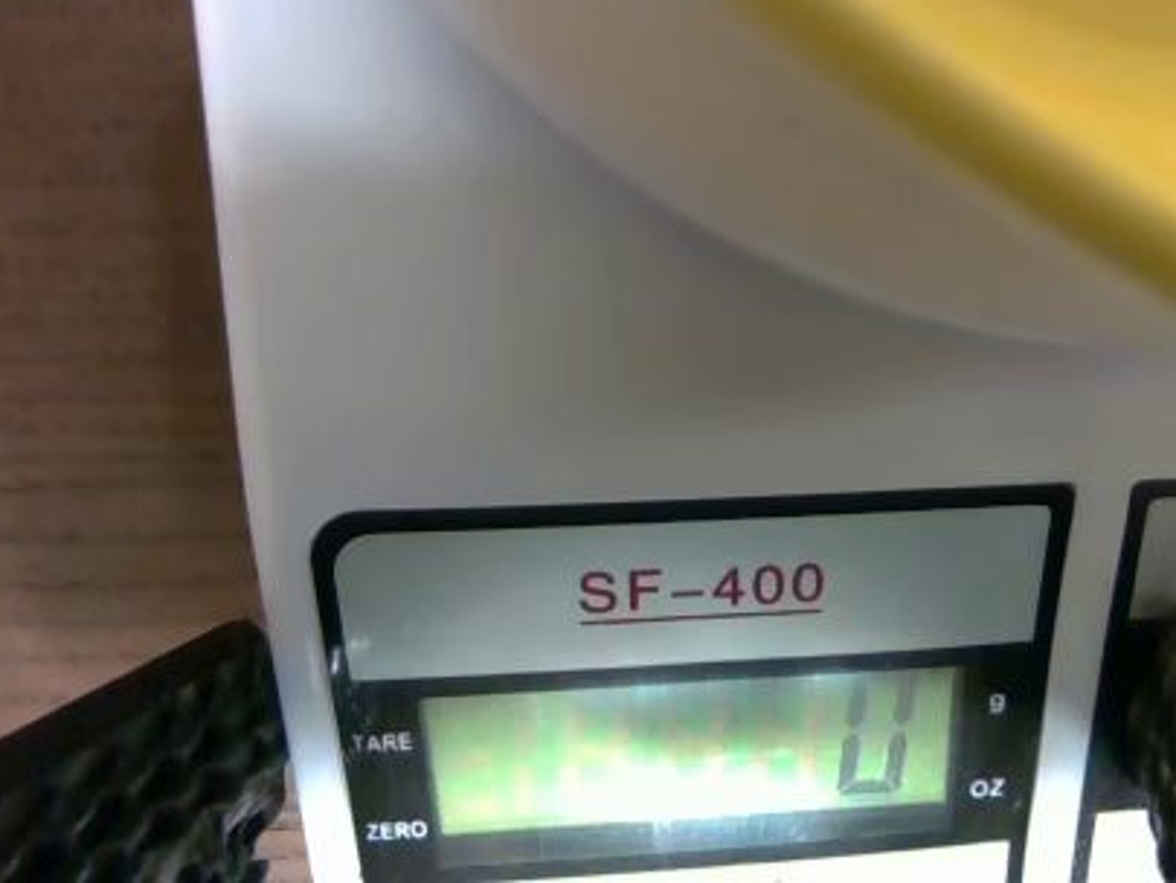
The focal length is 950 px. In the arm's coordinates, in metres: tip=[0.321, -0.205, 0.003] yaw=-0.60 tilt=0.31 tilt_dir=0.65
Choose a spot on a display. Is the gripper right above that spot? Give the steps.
Display: pixel (701, 750)
Where the gripper would land: (721, 694)
Offset right in the picture ≈ -0.002 m
Offset up in the picture ≈ -0.004 m
Picture right, in the arm's axes = (cos(yaw), sin(yaw)) = (cos(-0.60), sin(-0.60)) = (0.825, -0.565)
Picture up, in the arm's axes = (-sin(yaw), cos(yaw)) = (0.565, 0.825)
Move = offset right × picture right + offset up × picture up = -0.002 × (0.825, -0.565) + (-0.004) × (0.565, 0.825) = (-0.004, -0.002) m
New position = tip + move = (0.321, -0.205) + (-0.004, -0.002) = (0.317, -0.207) m
Length of the move = √((-0.004)² + (-0.002)²) = 0.004 m
Lined up (within 0.02 m)? 0.004 < 0.02, so yes
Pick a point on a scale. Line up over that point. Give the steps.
Scale: pixel (695, 521)
Where the gripper would land: (721, 694)
Offset right in the picture ≈ -0.003 m
Offset up in the picture ≈ 0.021 m
Picture right, in the arm's axes = (cos(yaw), sin(yaw)) = (cos(-0.60), sin(-0.60)) = (0.825, -0.565)
Picture up, in the arm's axes = (-sin(yaw), cos(yaw)) = (0.565, 0.825)
Move = offset right × picture right + offset up × picture up = -0.003 × (0.825, -0.565) + 0.021 × (0.565, 0.825) = (0.009, 0.019) m
New position = tip + move = (0.321, -0.205) + (0.009, 0.019) = (0.330, -0.186) m
Length of the move = √(0.009² + 0.019²) = 0.021 m
Already lined up (within 0.02 m)? 0.021 ≥ 0.02, so no
